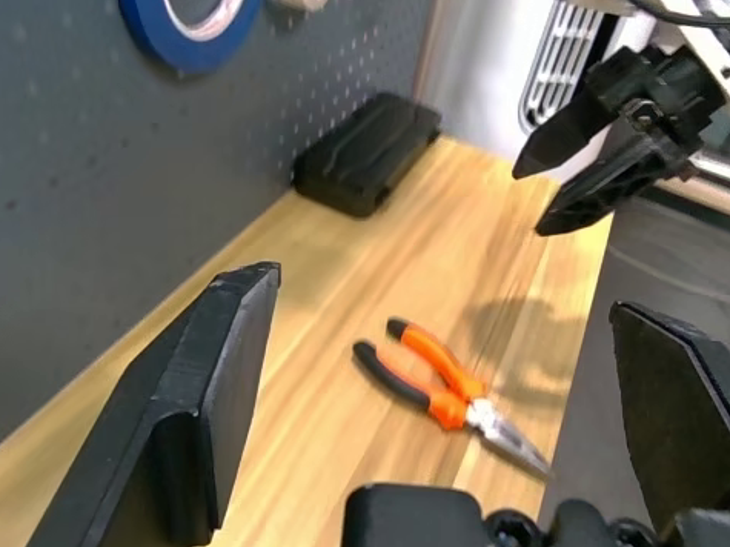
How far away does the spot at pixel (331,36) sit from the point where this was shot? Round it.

0.53 m

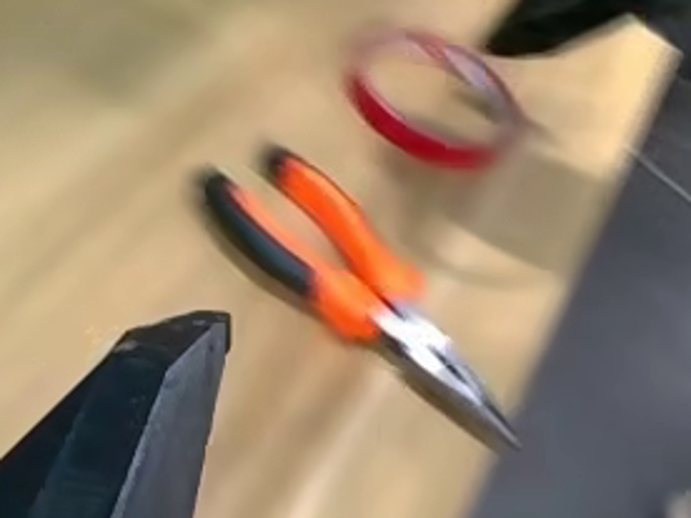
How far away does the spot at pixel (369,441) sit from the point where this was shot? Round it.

0.36 m

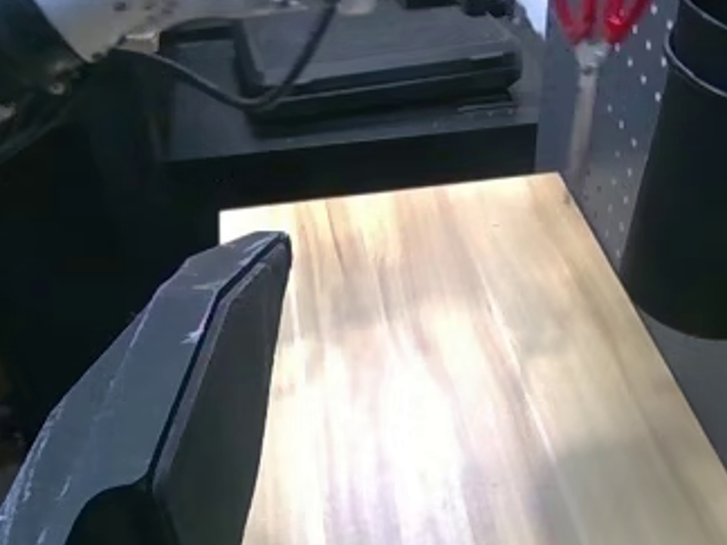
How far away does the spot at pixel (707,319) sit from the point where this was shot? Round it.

0.31 m

